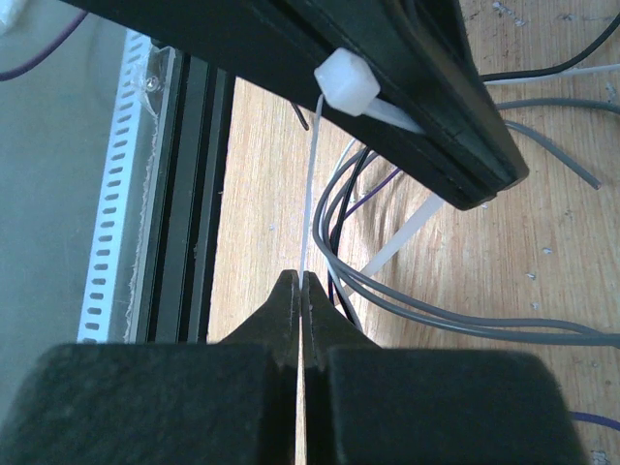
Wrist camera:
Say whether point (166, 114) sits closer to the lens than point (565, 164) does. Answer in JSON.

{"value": false}

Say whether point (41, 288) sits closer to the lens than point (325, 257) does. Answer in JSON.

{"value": false}

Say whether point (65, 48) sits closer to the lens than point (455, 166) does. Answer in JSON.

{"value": false}

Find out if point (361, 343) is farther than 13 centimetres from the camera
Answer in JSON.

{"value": false}

